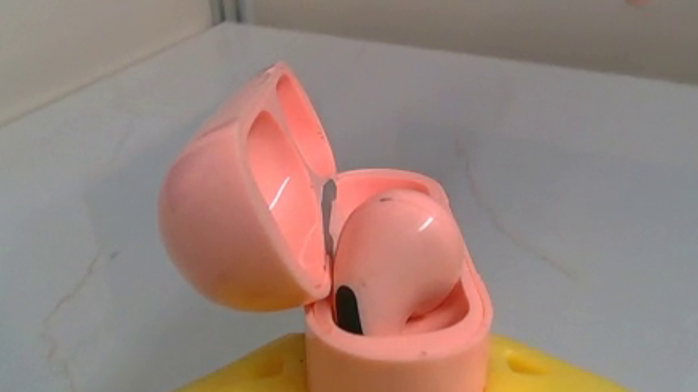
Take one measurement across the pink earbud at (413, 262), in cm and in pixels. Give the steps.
Real size ≈ 1.5 cm
Endpoints: (334, 262), (462, 262)
Size in pixels = 462 − 334 = 128 px
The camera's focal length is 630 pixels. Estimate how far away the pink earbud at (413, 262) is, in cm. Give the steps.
Depth = focal length × real size ÷ size in pixels = 630 × 1.5 ÷ 128 = 7.4 cm
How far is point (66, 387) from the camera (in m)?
0.295
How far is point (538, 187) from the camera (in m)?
0.440
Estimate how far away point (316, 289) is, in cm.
6.7
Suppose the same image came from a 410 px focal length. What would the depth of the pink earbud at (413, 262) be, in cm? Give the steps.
Depth = focal length × real size ÷ size in pixels = 410 × 1.5 ÷ 128 = 4.8 cm
